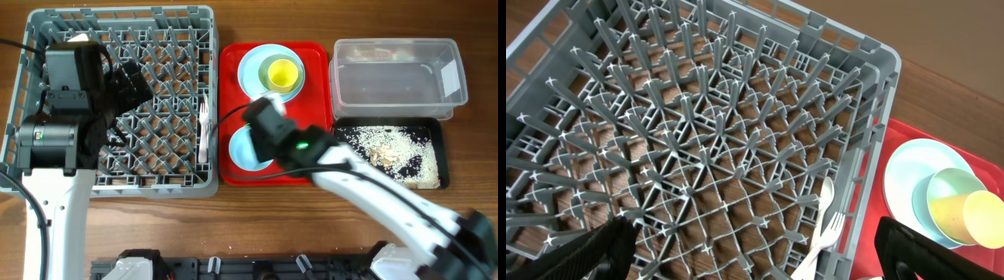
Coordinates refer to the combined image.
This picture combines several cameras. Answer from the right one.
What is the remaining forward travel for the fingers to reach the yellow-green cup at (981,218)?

19.4 centimetres

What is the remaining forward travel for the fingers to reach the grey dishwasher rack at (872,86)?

37.2 centimetres

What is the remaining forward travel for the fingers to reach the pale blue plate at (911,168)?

31.0 centimetres

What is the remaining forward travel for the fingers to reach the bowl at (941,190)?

25.4 centimetres

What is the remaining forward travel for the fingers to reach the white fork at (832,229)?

17.8 centimetres

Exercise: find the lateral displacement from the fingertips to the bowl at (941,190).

Right: 29.9 centimetres

